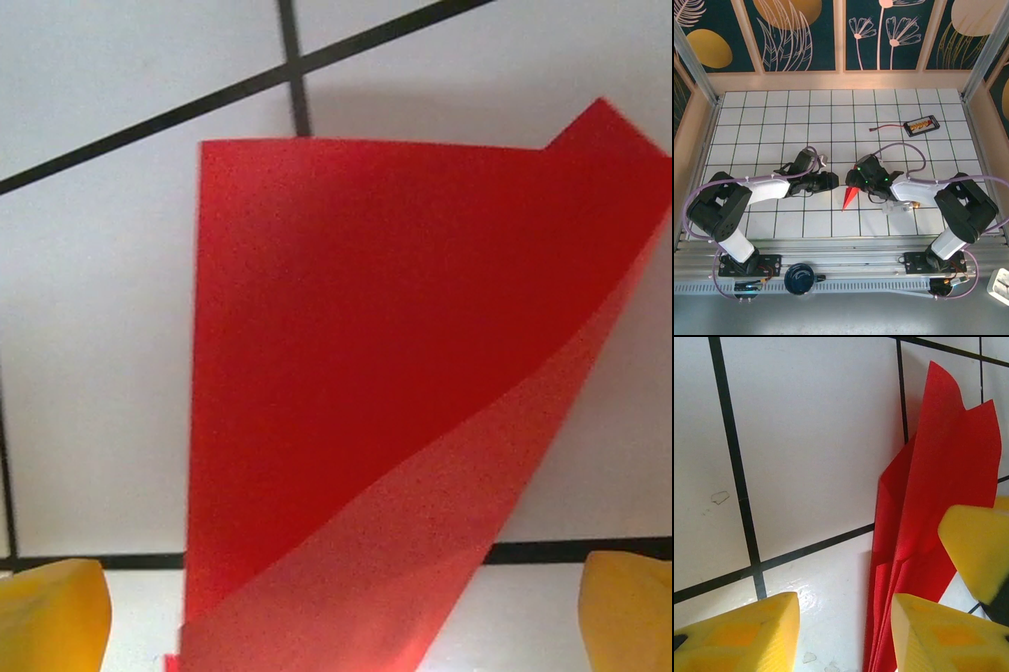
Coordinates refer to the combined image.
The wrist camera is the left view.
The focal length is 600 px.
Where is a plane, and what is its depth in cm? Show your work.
Position in the image: (359, 348)
Opposite edges: (415, 669), (450, 147)
Apparent size = √((450 - 415)² + (669 - 147)²) = 523 px
True size ≈ 9.7 cm
Distance from the camera = focal length · true size / apparent size = 600 · 9.7 / 523 = 11.1 cm
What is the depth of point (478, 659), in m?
0.108
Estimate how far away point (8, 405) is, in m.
0.159
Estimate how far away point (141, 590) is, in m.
0.140
